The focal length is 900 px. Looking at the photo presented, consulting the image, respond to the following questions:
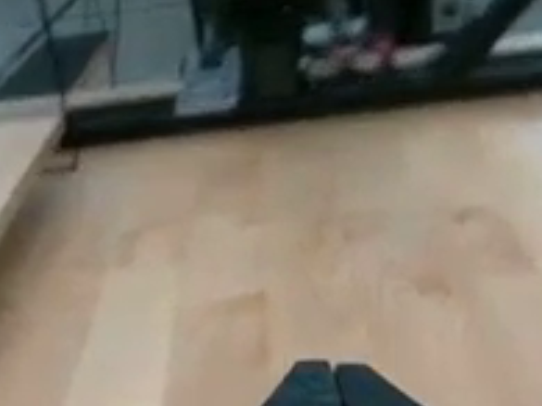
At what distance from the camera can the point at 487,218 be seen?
0.529m

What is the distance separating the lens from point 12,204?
1.744ft

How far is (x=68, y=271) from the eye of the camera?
0.534 m

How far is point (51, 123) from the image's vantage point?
0.660m

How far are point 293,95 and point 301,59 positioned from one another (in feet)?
0.097

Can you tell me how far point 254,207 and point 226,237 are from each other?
0.143 ft

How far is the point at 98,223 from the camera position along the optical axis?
1.942 feet

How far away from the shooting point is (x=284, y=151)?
67.4cm

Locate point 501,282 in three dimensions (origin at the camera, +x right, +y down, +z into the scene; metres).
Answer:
(0.116, 0.041, 0.457)

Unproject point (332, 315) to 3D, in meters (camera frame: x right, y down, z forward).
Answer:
(0.030, 0.056, 0.448)

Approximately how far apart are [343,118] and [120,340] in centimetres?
34.2

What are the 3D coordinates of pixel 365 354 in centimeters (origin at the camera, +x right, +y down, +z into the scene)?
(4.3, 7.0, 41.2)

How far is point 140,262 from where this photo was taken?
1.738 feet

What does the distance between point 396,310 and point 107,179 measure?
0.298 m

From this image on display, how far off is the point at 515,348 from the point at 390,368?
0.056 m

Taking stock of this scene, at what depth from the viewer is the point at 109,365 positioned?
42.8 centimetres

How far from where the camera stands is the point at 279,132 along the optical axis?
28.20 inches

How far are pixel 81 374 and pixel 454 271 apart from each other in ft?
0.652
